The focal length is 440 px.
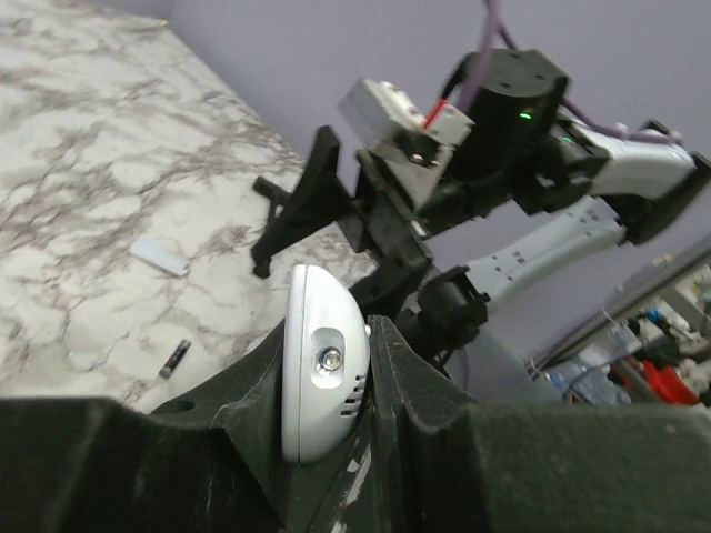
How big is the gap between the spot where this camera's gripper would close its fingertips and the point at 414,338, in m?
0.435

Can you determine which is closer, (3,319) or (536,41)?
(3,319)

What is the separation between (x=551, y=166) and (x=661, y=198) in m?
0.238

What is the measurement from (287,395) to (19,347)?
13.12 inches

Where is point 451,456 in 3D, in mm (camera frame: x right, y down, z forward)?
(9, 17, 41)

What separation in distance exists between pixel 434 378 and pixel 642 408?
59 mm

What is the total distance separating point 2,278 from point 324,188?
0.272 meters

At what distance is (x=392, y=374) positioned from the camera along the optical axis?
94 mm

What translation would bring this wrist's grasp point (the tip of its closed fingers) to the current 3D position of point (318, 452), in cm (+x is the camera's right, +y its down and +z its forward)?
(-0.2, 2.1, -5.5)

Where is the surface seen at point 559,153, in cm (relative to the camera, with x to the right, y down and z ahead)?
(15.6, -9.2, 33.6)

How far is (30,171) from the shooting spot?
433 millimetres

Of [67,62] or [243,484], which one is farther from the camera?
[67,62]

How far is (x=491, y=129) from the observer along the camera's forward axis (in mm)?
284

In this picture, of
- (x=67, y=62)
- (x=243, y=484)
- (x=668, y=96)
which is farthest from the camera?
(x=668, y=96)

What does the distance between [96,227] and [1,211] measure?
0.075 m

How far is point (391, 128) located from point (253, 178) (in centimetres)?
50.5

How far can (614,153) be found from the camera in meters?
0.382

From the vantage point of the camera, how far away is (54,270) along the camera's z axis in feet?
1.246

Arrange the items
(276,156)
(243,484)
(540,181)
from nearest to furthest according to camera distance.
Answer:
(243,484)
(540,181)
(276,156)

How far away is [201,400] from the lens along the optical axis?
79 mm

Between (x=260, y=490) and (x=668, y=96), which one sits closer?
(x=260, y=490)

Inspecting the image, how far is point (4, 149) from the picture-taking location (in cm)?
43.1

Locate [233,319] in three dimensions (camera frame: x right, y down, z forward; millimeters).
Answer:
(-136, 52, 473)

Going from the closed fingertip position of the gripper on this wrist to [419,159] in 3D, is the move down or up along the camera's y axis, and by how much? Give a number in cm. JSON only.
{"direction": "up", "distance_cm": 8.2}

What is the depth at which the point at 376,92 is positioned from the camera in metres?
0.237

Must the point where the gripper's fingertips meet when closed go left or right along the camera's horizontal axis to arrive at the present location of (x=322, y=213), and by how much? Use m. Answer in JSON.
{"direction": "left", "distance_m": 0.023}

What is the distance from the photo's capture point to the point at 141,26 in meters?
0.813
